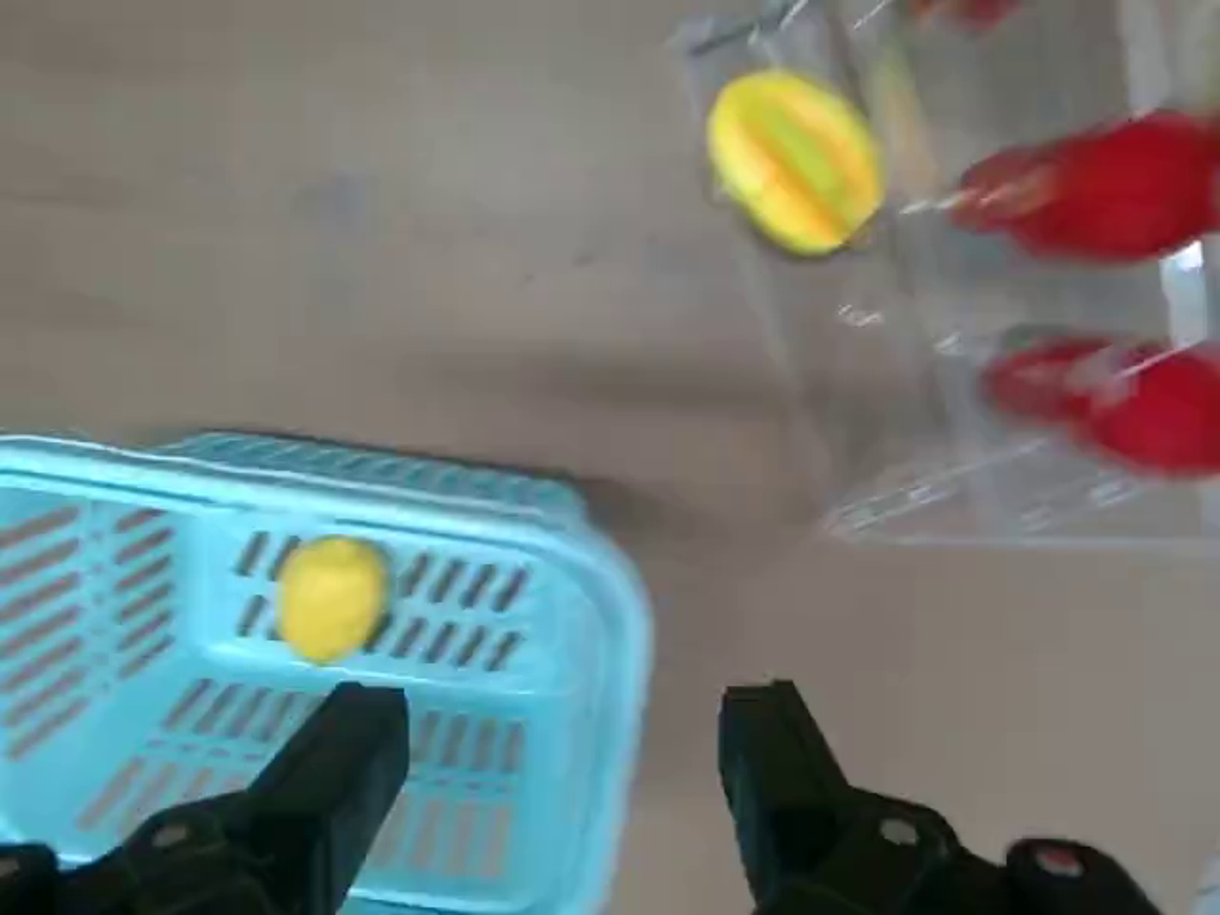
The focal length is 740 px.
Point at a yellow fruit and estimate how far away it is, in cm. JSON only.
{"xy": [790, 143], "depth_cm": 37.3}
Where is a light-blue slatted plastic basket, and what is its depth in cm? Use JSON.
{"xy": [149, 677], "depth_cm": 46.3}
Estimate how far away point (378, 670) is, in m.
0.517
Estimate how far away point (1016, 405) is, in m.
0.360
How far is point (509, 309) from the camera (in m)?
0.455
